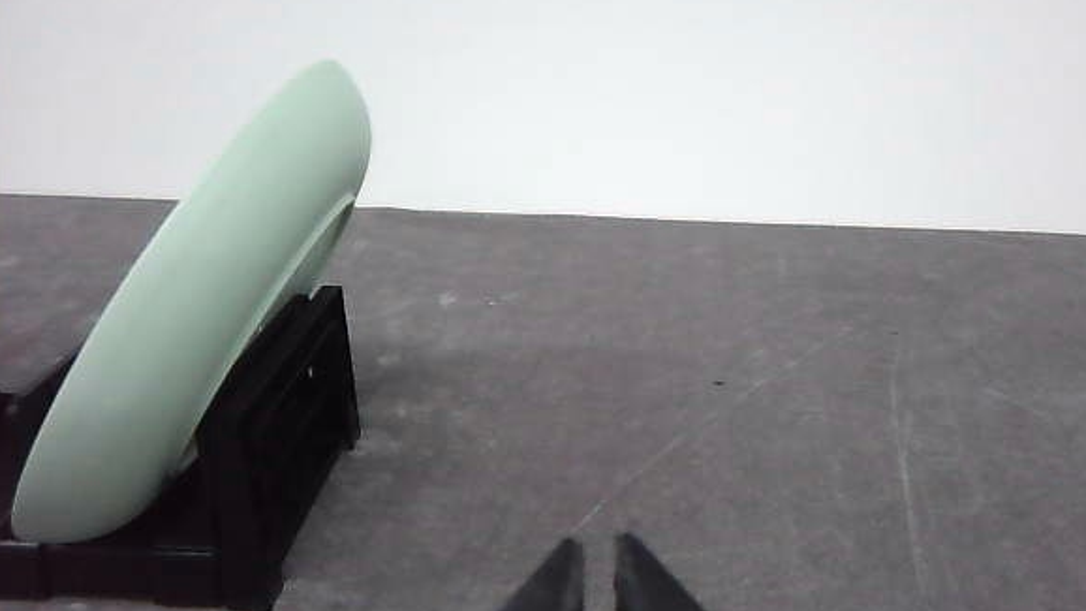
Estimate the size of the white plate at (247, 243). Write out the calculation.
Actual span: about 17.2 cm
Opposite edges: (26, 538), (357, 94)
Span in the image = sqrt((357 - 26)^2 + (538 - 94)^2) = 554 px
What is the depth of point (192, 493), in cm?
31.4
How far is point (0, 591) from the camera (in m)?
0.302
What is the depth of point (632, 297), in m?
0.563
